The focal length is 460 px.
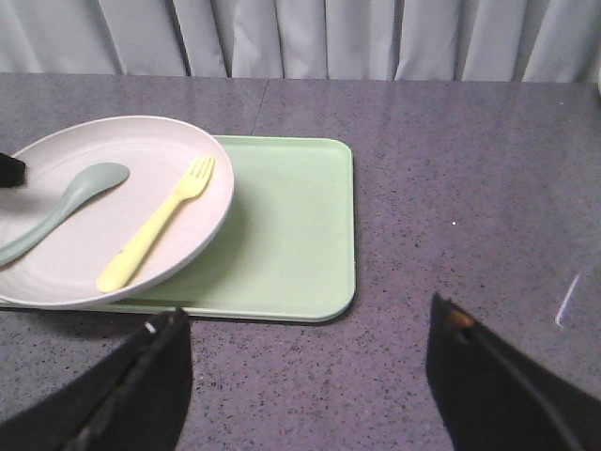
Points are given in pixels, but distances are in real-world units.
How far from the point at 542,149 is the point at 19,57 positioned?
30.71 inches

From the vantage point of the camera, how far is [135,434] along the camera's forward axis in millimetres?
84

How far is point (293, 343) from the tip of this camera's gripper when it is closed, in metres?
0.244

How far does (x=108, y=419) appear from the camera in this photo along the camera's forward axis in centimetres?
7.3

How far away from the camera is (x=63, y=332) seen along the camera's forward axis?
1.196ft

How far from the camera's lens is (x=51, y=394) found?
0.326 m

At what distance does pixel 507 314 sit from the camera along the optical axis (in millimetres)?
369

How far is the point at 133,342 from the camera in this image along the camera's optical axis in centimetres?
9.5

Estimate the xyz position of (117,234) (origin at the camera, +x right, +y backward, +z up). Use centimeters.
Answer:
(-17.0, -44.1, -1.9)

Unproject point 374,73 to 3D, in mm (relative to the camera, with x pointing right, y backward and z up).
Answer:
(118, -714, 217)

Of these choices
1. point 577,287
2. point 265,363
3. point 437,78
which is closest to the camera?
point 265,363

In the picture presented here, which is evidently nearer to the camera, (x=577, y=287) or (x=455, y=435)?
(x=455, y=435)

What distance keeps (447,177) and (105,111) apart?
18.28 inches

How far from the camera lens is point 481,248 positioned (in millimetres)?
426

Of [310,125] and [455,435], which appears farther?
[310,125]

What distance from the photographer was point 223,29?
69.7 centimetres

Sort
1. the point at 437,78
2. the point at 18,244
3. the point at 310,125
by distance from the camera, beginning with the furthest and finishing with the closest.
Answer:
the point at 437,78
the point at 310,125
the point at 18,244

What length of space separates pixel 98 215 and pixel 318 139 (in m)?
0.259

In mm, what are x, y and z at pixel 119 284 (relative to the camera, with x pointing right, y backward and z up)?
(-149, -389, -58)

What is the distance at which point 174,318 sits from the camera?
0.106 metres

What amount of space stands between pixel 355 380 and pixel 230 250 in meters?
0.164

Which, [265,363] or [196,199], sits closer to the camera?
[265,363]

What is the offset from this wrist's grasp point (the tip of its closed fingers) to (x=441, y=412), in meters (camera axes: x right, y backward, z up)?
(0.030, 0.009, -0.014)

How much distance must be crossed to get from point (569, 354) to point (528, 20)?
501 mm

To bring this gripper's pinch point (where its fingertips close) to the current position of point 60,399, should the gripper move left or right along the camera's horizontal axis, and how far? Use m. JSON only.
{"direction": "left", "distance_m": 0.042}

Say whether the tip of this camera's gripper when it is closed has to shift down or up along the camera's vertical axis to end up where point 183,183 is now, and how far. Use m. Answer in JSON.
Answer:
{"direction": "up", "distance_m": 0.065}

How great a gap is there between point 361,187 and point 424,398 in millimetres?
242
